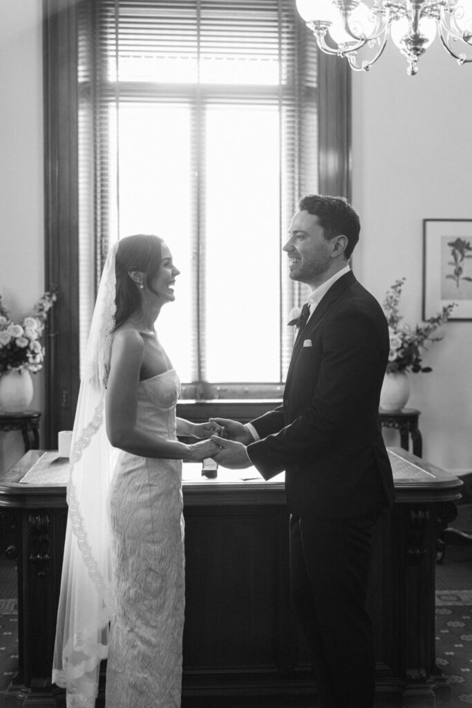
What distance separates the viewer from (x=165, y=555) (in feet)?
8.07

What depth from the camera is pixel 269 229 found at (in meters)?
5.84

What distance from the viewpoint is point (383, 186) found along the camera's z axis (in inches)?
225

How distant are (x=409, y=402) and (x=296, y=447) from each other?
370cm

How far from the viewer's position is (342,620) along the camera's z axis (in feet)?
7.55

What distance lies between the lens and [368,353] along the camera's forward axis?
2277 millimetres

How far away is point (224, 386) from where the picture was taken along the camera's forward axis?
5.78 m

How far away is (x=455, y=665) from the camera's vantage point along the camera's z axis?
3.40 m

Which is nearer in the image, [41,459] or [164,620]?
[164,620]

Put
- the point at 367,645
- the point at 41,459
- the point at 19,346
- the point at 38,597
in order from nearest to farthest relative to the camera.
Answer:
the point at 367,645, the point at 38,597, the point at 41,459, the point at 19,346

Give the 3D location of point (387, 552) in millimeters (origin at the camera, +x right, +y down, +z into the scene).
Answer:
(610, 801, 3104)

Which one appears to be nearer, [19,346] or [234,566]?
[234,566]

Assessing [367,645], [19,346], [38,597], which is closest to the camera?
[367,645]

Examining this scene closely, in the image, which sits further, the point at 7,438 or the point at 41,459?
the point at 7,438

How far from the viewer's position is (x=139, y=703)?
7.80 ft

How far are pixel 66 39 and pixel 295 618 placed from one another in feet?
14.5

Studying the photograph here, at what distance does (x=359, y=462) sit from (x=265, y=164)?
3964 millimetres

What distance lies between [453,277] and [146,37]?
291cm

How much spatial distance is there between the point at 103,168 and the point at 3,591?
3.05m

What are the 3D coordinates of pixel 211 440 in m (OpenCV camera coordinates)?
(-0.08, 0.30, 2.62)

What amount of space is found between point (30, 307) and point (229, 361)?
1.51m

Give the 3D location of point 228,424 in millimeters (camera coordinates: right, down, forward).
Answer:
(-29, 274, 2973)

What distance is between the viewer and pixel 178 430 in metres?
2.99
